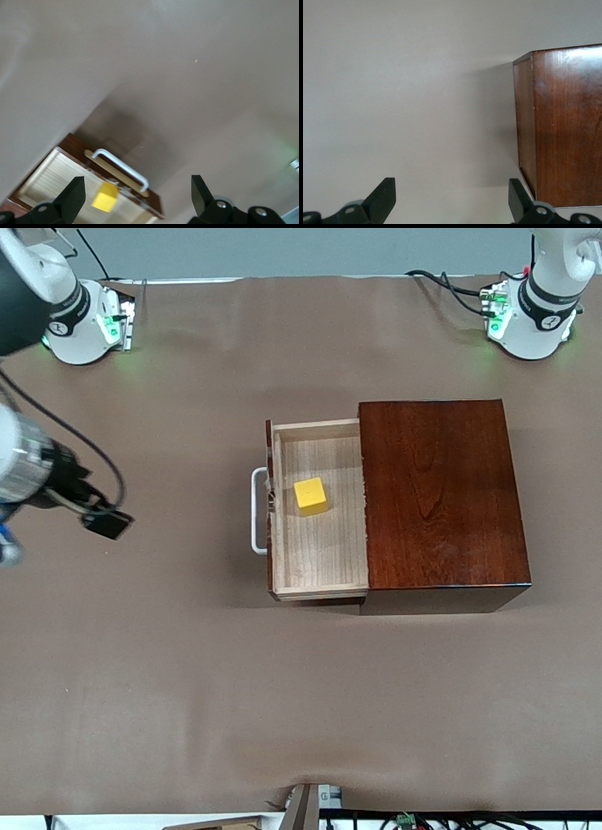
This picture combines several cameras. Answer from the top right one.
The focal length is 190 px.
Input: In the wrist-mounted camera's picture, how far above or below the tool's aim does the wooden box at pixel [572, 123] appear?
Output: up: 0.027 m
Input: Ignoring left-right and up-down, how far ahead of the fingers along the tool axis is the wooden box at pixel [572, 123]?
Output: roughly 0.231 m
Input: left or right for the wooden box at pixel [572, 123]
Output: right
